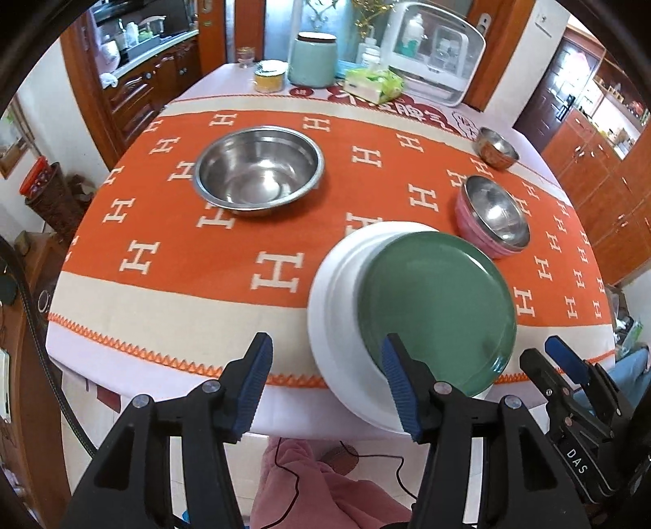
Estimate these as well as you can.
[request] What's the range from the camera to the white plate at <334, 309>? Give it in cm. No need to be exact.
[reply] About 23cm.
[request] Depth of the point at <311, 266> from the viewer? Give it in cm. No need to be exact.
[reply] Around 26cm.
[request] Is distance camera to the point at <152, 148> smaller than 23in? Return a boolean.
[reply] true
